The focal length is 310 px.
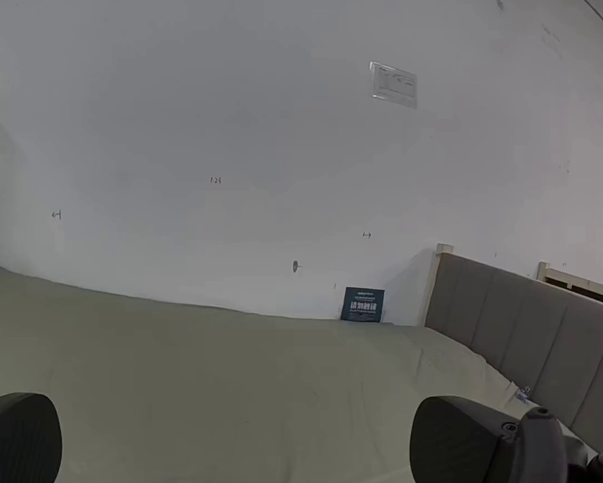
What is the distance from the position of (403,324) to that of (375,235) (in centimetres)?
41.8

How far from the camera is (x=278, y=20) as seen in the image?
1066 mm

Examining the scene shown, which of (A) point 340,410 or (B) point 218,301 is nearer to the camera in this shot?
(A) point 340,410

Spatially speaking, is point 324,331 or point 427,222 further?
point 427,222

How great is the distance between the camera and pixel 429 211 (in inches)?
50.63

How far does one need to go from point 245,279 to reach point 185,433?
75.2 centimetres

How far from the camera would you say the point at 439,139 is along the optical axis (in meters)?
1.26

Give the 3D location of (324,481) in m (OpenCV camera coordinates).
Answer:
(0.052, 0.363, 0.393)

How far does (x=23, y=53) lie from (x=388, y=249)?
1.83 metres

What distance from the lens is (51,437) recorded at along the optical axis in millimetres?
60

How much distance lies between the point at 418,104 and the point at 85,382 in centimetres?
147.1

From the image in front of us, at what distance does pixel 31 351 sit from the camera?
19.50 inches

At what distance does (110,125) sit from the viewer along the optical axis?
3.241 feet

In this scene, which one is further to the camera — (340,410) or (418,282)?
(418,282)

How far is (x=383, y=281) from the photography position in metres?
1.28

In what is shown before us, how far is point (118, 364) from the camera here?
570 mm

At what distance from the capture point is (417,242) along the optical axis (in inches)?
50.81

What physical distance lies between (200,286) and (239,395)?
2.041 feet

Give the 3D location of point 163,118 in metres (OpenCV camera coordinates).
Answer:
(-0.495, -0.463, 1.030)

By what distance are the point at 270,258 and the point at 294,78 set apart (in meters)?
0.70

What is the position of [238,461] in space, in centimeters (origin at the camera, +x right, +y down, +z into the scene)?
(-8.2, 34.1, 40.3)
